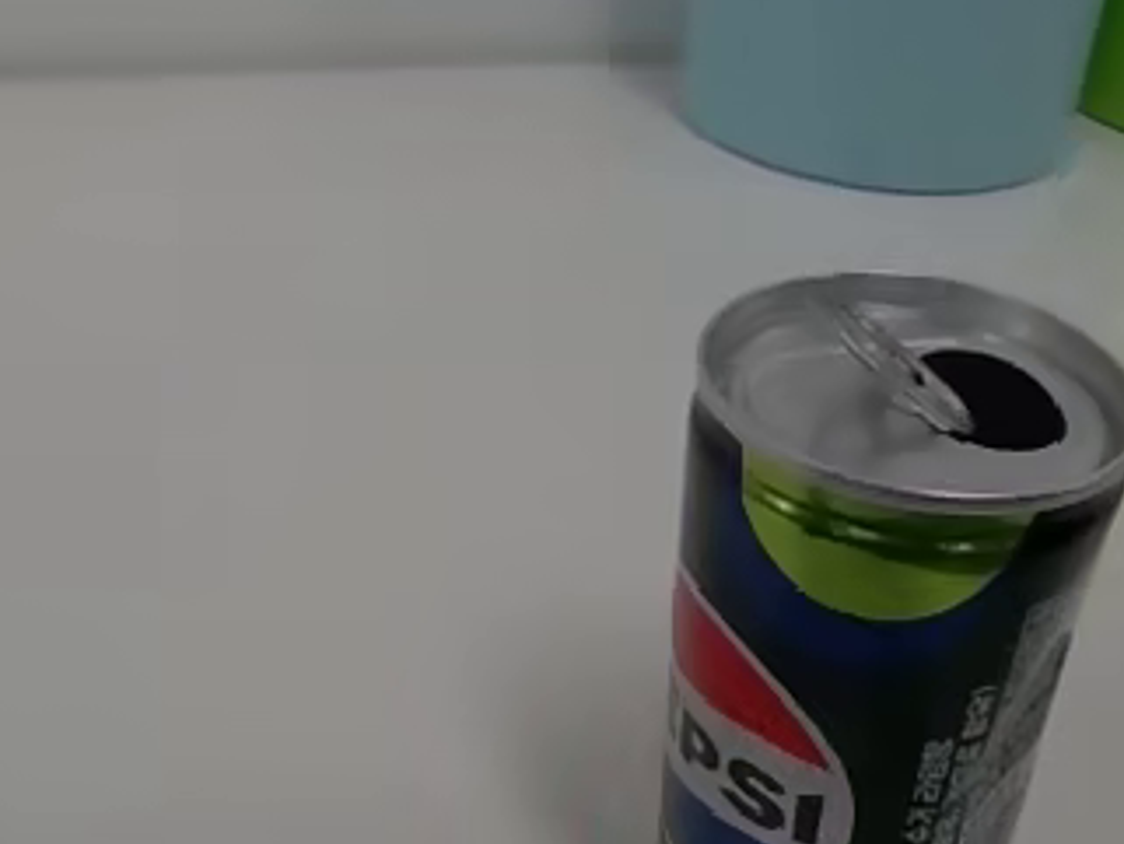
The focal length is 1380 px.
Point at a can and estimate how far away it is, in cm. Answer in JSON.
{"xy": [877, 677], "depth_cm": 15.3}
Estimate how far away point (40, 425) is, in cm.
31.1
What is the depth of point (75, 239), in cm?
39.1
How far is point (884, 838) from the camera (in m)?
0.168
